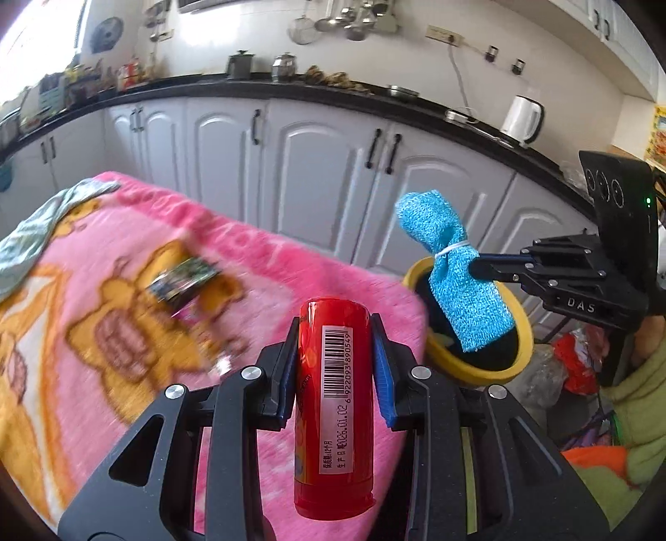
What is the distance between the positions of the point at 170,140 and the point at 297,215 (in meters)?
0.701

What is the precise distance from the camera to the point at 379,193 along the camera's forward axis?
0.767 m

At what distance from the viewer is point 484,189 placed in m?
0.638

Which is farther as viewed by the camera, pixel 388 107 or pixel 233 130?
pixel 233 130

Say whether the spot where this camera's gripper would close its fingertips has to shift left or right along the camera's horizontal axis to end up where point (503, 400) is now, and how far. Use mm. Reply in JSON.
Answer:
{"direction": "right", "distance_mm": 54}

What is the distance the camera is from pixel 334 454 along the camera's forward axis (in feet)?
0.233

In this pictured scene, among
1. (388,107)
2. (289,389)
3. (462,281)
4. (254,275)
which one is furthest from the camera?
(388,107)

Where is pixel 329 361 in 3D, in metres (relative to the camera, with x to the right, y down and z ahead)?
(-0.001, 0.035, 0.088)

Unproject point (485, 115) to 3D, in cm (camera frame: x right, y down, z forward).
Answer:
(71.4, -70.0, 89.5)

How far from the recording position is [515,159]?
533mm

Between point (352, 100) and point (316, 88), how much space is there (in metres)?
0.113

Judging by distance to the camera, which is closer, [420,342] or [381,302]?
[420,342]

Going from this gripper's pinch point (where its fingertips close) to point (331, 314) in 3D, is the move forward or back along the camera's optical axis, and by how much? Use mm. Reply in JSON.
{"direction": "back", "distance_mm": 33}

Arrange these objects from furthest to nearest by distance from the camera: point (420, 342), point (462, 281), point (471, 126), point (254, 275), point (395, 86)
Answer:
1. point (395, 86)
2. point (471, 126)
3. point (254, 275)
4. point (420, 342)
5. point (462, 281)

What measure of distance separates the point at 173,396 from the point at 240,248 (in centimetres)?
27.6

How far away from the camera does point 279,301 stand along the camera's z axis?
271 mm

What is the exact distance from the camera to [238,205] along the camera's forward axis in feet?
3.185

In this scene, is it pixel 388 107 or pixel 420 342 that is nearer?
pixel 420 342

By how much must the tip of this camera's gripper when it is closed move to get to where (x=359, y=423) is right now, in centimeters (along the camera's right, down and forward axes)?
(1.0, 2.3, -5.1)

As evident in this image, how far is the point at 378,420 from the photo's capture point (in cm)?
18.6

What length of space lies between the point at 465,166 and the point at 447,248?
1.876 ft

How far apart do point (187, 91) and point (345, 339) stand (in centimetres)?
107.1

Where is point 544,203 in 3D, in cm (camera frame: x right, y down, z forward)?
(65.3, -19.0, 57.6)

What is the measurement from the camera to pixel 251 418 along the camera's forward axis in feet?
0.206

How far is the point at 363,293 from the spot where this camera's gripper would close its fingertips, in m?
0.171

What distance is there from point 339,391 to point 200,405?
0.158 feet

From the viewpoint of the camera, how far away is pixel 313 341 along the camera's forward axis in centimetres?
9.2
